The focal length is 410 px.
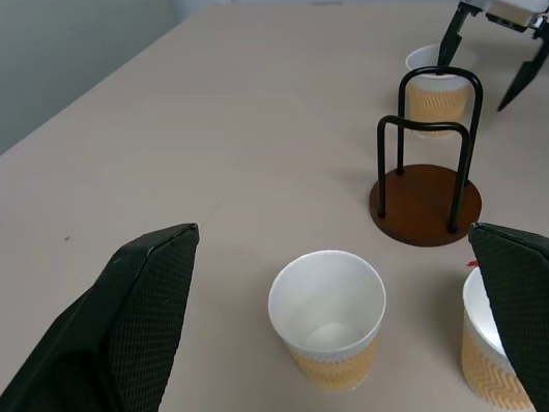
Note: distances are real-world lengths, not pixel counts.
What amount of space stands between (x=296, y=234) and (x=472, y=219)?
161 mm

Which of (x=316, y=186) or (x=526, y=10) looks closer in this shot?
(x=526, y=10)

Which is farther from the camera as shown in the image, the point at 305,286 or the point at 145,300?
the point at 305,286

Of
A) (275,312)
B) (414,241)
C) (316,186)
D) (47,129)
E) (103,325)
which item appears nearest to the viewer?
(103,325)

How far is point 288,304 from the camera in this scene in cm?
27.6

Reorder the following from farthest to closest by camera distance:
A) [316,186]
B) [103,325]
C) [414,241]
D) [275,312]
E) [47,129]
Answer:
[47,129] → [316,186] → [414,241] → [275,312] → [103,325]

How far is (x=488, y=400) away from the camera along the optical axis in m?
0.257

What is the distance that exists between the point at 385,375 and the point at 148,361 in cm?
25.9

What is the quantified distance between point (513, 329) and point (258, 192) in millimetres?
378

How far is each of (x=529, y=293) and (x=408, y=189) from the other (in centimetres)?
33.2

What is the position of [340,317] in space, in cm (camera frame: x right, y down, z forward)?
(4.9, 8.4, 30.4)

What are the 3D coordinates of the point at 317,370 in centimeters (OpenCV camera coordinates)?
(2.7, 10.4, 25.7)

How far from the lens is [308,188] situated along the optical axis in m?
0.438

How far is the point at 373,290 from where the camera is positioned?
0.838ft

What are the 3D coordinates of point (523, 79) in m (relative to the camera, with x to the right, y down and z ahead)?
(0.243, -0.124, 0.386)

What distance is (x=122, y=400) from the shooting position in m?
0.064

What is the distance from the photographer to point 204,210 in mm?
448

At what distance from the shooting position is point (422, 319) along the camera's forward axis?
0.314m

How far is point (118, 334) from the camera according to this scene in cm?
6.3

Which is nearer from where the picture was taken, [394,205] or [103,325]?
[103,325]

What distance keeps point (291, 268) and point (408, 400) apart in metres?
0.122

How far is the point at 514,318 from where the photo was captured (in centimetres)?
8.1

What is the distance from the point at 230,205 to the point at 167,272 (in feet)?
1.198
